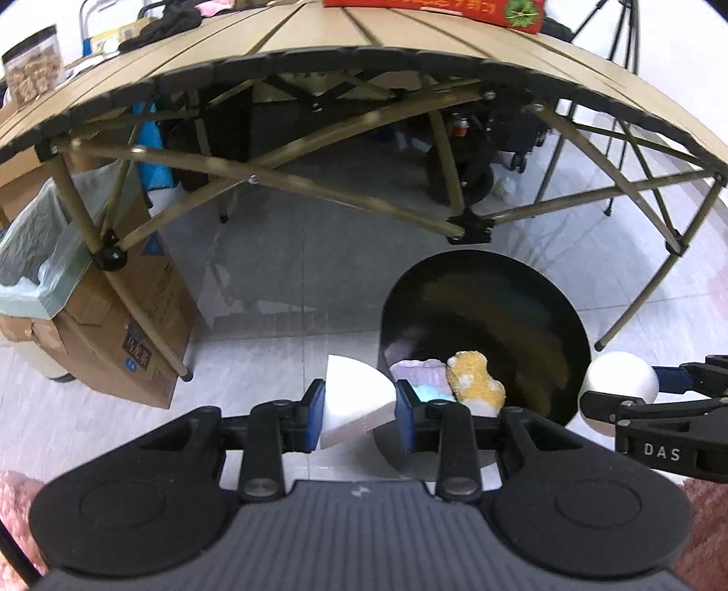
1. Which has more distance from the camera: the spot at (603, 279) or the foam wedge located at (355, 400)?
spot at (603, 279)
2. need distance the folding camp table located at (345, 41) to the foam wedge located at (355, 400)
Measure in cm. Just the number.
17.1
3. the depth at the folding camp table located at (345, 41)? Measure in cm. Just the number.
13.1
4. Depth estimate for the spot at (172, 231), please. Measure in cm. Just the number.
76.6
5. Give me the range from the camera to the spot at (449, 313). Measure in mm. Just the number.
436
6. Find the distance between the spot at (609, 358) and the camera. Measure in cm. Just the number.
18.9
